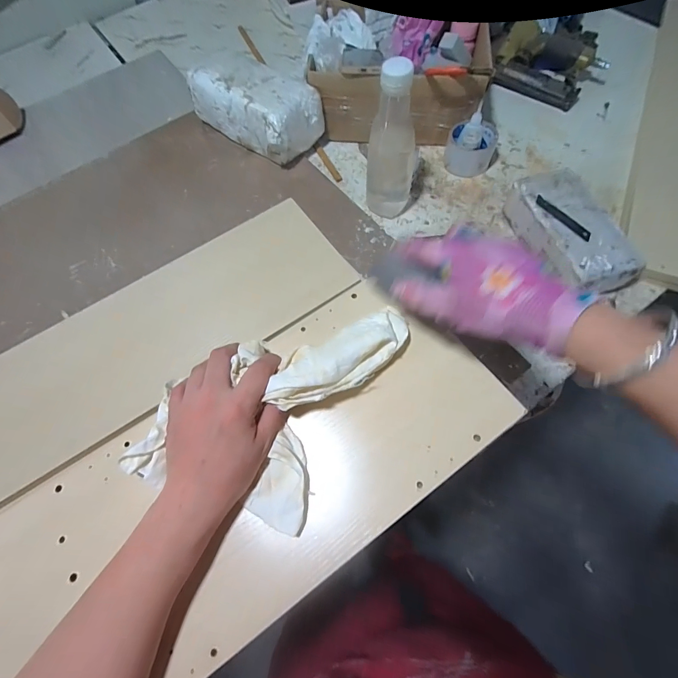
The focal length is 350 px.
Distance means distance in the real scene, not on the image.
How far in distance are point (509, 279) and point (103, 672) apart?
362 mm

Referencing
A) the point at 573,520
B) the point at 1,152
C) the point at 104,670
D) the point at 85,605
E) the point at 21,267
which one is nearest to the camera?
the point at 104,670

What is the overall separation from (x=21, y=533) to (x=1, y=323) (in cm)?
45.1

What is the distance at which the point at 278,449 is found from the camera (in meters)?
0.29

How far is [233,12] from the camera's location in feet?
3.08

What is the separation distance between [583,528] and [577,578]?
151 millimetres

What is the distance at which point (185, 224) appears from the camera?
0.63 metres

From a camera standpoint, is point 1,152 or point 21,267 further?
point 1,152

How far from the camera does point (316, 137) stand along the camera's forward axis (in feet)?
2.22

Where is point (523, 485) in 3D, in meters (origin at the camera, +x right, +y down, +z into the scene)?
(0.648, 0.513, 1.214)

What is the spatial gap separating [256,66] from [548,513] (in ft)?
4.91

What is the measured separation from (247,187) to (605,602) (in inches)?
58.29

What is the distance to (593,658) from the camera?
98.6 centimetres

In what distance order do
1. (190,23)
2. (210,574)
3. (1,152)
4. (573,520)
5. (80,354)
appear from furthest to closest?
(573,520) → (190,23) → (1,152) → (80,354) → (210,574)

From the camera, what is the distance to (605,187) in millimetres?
629

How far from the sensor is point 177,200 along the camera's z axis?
2.121ft

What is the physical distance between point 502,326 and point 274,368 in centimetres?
18.6

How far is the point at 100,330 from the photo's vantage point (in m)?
0.48

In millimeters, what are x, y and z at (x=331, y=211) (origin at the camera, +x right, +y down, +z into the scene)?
(-14, -228, 622)

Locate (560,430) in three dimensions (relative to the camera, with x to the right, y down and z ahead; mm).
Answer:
(797, 329, 1246)

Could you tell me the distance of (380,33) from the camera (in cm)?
70.0

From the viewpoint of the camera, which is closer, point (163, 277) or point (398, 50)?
point (163, 277)

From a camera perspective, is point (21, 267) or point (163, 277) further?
point (21, 267)
